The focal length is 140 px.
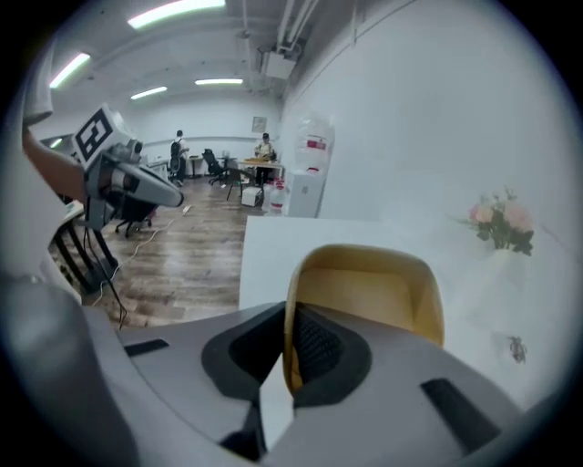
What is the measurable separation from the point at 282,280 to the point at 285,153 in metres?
3.304

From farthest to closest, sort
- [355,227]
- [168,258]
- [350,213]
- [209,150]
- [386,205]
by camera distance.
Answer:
[209,150], [168,258], [350,213], [386,205], [355,227]

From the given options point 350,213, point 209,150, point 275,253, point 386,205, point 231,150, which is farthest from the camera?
point 231,150

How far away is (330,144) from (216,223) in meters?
1.708

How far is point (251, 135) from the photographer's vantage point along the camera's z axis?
378.0 cm

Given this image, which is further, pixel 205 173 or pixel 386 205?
pixel 205 173

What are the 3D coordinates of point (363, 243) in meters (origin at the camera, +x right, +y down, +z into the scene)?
(0.220, 0.027, 0.421)

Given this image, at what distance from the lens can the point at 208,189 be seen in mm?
2964

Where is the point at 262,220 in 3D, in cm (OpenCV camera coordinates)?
(-11.0, -5.1, 44.2)

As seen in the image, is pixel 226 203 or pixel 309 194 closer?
pixel 309 194

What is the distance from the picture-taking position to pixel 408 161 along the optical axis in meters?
0.432

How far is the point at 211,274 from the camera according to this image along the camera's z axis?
1.092 m

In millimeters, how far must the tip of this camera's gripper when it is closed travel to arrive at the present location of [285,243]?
257

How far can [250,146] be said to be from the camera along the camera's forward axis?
3.966 meters

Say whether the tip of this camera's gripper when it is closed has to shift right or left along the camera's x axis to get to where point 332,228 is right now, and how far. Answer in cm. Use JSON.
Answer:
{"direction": "right", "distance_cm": 13.6}

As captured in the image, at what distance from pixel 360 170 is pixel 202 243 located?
5.447ft

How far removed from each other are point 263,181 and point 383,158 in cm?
366.0

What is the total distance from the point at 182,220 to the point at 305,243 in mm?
2160

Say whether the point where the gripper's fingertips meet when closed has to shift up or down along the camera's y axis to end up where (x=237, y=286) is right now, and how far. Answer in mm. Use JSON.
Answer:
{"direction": "down", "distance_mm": 370}

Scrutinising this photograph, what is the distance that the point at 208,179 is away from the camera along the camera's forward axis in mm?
3763

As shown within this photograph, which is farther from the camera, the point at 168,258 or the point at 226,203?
the point at 226,203

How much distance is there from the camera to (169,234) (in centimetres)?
137.0

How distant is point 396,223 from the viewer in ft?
1.699

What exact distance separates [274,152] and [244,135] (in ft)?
4.142

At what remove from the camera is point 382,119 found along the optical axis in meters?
0.513

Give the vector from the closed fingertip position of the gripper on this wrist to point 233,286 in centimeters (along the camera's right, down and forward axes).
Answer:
(-51.0, 36.9, 93.4)

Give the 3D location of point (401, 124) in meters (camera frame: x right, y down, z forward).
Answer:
(0.467, -0.496, 0.420)
